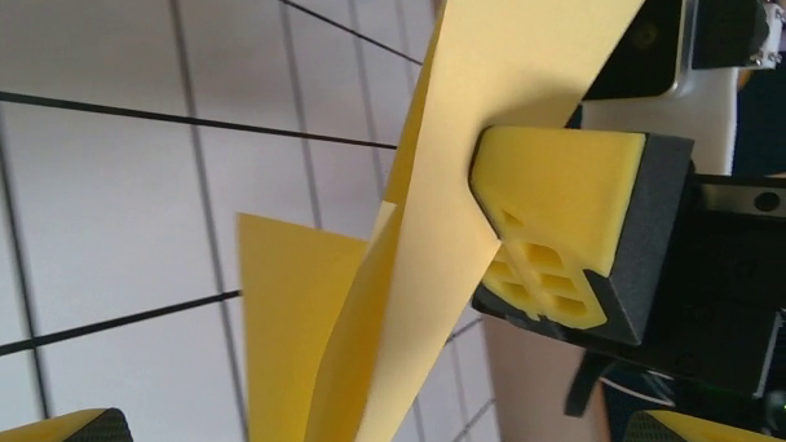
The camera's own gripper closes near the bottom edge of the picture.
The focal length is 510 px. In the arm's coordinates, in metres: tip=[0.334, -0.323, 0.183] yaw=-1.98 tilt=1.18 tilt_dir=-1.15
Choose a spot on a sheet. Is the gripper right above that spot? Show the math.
Sheet: pixel (372, 361)
Going straight down, the gripper lands at: (335, 431)
Error right in the picture ≈ 0.003 m
Error up in the picture ≈ 0.013 m
Picture right, in the arm's axes = (cos(yaw), sin(yaw)) = (cos(-1.98), sin(-1.98)) = (-0.398, -0.917)
Picture up, in the arm's axes = (-sin(yaw), cos(yaw)) = (0.917, -0.398)
Move = error right · picture right + error up · picture up = 0.003 · (-0.398, -0.917) + 0.013 · (0.917, -0.398) = (0.011, -0.008) m
Target = tip + move = (0.334, -0.323) + (0.011, -0.008) = (0.345, -0.331) m
Distance to move = √(0.011² + (-0.008)²) = 0.014 m
Lined up (within 0.02 m)? 0.014 < 0.02, so yes
